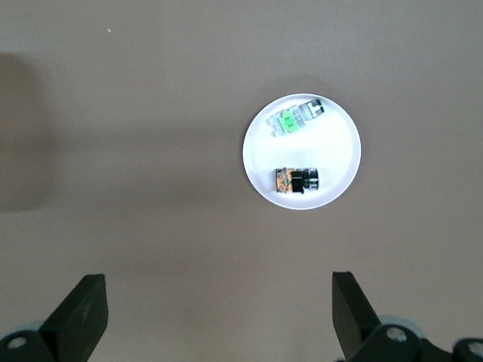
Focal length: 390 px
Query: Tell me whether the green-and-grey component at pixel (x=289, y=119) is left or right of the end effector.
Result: right
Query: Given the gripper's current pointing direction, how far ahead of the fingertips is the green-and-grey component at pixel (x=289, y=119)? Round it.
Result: Close to 17 inches.
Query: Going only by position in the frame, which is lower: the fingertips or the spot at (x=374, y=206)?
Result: The fingertips are lower in the frame.
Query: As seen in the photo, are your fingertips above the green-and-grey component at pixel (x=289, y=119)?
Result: No.
